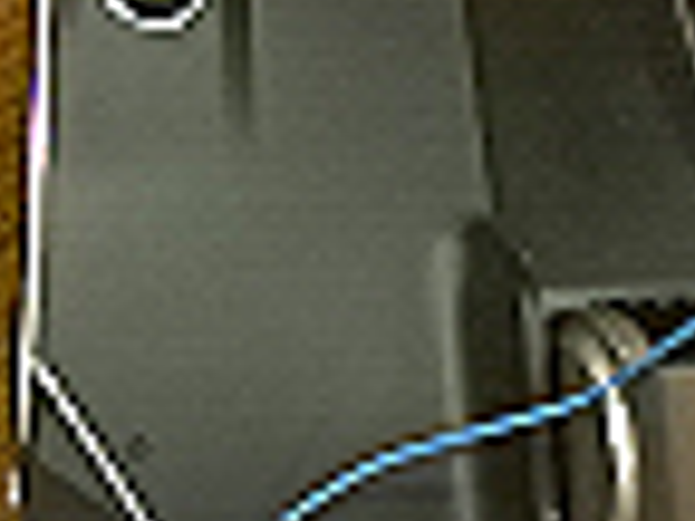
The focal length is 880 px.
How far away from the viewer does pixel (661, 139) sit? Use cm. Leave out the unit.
52.2
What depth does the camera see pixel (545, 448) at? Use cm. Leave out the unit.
37.8
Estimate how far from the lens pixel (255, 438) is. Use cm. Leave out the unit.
40.0
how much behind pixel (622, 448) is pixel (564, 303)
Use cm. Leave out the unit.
13.6
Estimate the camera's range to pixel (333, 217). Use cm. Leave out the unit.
43.1
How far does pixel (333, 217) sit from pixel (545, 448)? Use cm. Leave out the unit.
14.8
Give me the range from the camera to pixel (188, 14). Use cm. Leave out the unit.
43.7
